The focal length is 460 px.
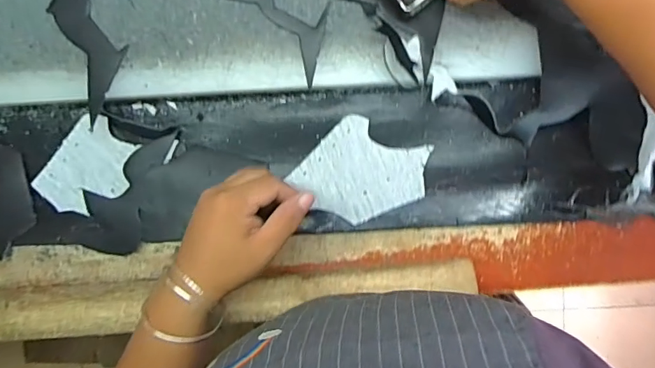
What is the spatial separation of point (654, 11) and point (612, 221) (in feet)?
0.757

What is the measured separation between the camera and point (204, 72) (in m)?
0.445

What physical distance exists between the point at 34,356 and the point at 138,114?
3.957 ft

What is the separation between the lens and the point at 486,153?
18.12 inches

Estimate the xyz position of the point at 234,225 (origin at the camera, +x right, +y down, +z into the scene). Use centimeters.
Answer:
(-6.9, 3.2, 35.7)

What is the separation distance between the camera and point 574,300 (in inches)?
55.47

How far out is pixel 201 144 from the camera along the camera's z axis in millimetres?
490

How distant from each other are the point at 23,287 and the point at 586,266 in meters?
0.568

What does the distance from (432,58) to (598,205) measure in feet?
0.726

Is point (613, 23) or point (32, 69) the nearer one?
point (613, 23)

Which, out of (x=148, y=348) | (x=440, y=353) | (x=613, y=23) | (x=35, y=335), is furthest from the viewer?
(x=35, y=335)

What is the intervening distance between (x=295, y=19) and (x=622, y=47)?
275mm

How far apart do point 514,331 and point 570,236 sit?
9.21 inches

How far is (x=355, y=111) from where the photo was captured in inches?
18.35

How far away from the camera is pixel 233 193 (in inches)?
14.31

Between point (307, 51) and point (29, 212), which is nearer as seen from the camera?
point (307, 51)

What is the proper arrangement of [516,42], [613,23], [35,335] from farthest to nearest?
[35,335] → [516,42] → [613,23]

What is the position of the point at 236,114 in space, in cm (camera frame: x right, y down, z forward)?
(-9.3, -7.2, 48.4)

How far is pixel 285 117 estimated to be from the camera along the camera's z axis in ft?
1.560

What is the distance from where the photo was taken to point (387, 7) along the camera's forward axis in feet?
1.363

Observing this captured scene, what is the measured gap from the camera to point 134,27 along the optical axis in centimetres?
44.5

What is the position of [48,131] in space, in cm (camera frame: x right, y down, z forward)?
(-28.4, -5.4, 49.6)

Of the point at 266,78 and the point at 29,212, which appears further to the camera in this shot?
the point at 29,212
